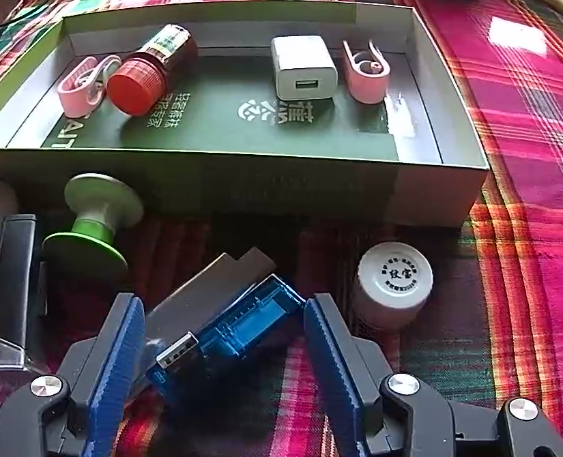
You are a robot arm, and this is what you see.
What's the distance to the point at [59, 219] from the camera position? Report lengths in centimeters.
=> Maybe 17.1 centimeters.
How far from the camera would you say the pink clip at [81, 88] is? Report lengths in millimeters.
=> The pink clip at [81, 88] sits about 204 millimeters away.
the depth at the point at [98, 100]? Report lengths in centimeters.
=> 21.8 centimeters or so.
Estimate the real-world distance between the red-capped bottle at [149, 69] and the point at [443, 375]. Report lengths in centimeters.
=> About 19.3 centimeters.
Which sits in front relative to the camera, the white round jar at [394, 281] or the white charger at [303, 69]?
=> Should be the white round jar.
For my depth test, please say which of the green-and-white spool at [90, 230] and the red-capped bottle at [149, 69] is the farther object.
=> The red-capped bottle.
